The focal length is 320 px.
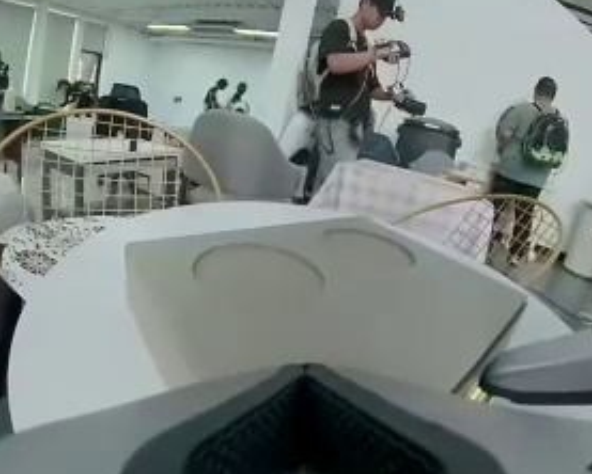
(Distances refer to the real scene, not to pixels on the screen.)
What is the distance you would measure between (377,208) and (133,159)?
1231 mm

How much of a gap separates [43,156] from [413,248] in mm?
1788

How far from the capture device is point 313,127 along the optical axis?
5.687ft

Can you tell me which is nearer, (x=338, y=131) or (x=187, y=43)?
(x=338, y=131)

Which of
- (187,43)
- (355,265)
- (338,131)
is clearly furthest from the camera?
(187,43)

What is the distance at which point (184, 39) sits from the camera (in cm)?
498.0

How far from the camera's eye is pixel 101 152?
1410mm

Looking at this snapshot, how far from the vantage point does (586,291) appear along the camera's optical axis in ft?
7.93

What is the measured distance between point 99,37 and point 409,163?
552.0 centimetres

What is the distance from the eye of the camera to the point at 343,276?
21.1 centimetres

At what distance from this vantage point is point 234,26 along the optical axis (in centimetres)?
468.9

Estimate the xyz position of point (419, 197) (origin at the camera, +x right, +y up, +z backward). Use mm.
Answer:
(463, 144, -1149)

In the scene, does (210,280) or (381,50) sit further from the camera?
(381,50)

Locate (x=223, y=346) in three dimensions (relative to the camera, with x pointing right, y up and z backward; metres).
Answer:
(-0.031, -0.047, -0.134)

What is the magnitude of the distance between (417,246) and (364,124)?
1.49 metres

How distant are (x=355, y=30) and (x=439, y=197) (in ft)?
3.39

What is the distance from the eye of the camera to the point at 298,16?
8.535 ft

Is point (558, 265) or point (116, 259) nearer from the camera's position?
point (116, 259)

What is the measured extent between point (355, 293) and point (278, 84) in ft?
9.71

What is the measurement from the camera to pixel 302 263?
21.8 centimetres

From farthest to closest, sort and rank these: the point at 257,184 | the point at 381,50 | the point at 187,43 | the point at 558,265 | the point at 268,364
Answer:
the point at 187,43 → the point at 558,265 → the point at 381,50 → the point at 257,184 → the point at 268,364

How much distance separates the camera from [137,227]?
0.33 meters

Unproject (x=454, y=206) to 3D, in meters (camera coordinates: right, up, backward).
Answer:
(0.581, 0.108, -1.107)
